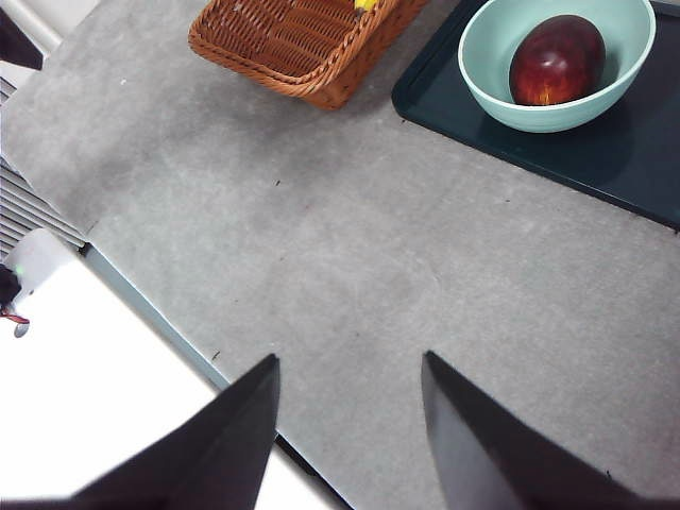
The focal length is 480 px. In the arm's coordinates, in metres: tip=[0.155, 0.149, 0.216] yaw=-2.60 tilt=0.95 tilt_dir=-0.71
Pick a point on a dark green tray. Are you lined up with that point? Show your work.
Dark green tray: at (619, 158)
Spot straight below the gripper: (477, 457)
Offset right in the image ~ 0.117 m
Offset up in the image ~ 0.181 m
Image right, in the arm's axes = (cos(yaw), sin(yaw)) = (cos(-2.60), sin(-2.60)) = (-0.857, -0.516)
Image up, in the arm's axes = (-sin(yaw), cos(yaw)) = (0.516, -0.857)
Move = offset right * image right + offset up * image up = 0.117 * (-0.857, -0.516) + 0.181 * (0.516, -0.857) = (-0.007, -0.215) m
New position = tip + move = (0.155, 0.149) + (-0.007, -0.215) = (0.148, -0.066) m
Distance to move = sqrt((-0.007)**2 + (-0.215)**2) = 0.215 m
Lined up (within 0.02 m)? 0.215 >= 0.02, so no
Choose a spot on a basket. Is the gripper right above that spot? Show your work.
Basket: at (308, 50)
Spot straight below the gripper: (477, 457)
Offset right in the image ~ -0.113 m
Offset up in the image ~ 0.370 m
Image right, in the arm's axes = (cos(yaw), sin(yaw)) = (cos(-2.60), sin(-2.60)) = (-0.857, -0.516)
Image up, in the arm's axes = (-sin(yaw), cos(yaw)) = (0.516, -0.857)
Move = offset right * image right + offset up * image up = -0.113 * (-0.857, -0.516) + 0.370 * (0.516, -0.857) = (0.288, -0.259) m
New position = tip + move = (0.155, 0.149) + (0.288, -0.259) = (0.443, -0.110) m
Distance to move = sqrt(0.288**2 + (-0.259)**2) = 0.387 m
Lined up (within 0.02 m)? 0.387 >= 0.02, so no
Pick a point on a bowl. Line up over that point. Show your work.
Bowl: at (494, 32)
Spot straight below the gripper: (477, 457)
Offset right in the image ~ 0.055 m
Offset up in the image ~ 0.285 m
Image right, in the arm's axes = (cos(yaw), sin(yaw)) = (cos(-2.60), sin(-2.60)) = (-0.857, -0.516)
Image up, in the arm's axes = (-sin(yaw), cos(yaw)) = (0.516, -0.857)
Move = offset right * image right + offset up * image up = 0.055 * (-0.857, -0.516) + 0.285 * (0.516, -0.857) = (0.100, -0.273) m
New position = tip + move = (0.155, 0.149) + (0.100, -0.273) = (0.255, -0.124) m
Distance to move = sqrt(0.100**2 + (-0.273)**2) = 0.291 m
Already lined up (within 0.02 m)? 0.291 >= 0.02, so no
